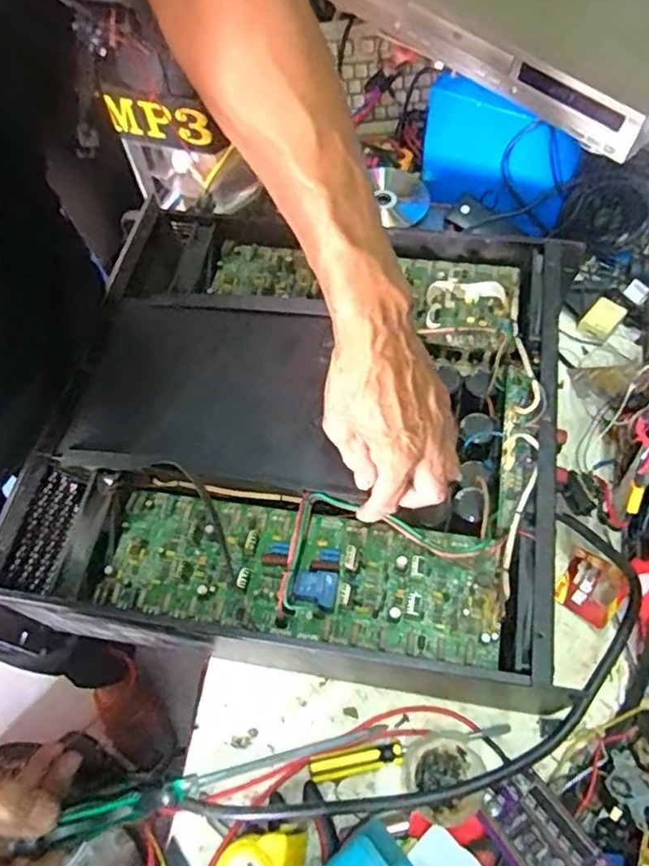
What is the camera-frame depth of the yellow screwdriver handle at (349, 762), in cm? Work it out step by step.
Edges: (308, 775), (403, 750)
Physical size across the view: about 8.1 cm
Apparent size = sqrt((403 - 308)^2 + (775 - 750)^2) = 98 px
Focal length: about 620 px
Depth = focal length * physical size / apparent size = 620 * 8.1 / 98 = 51.2 cm
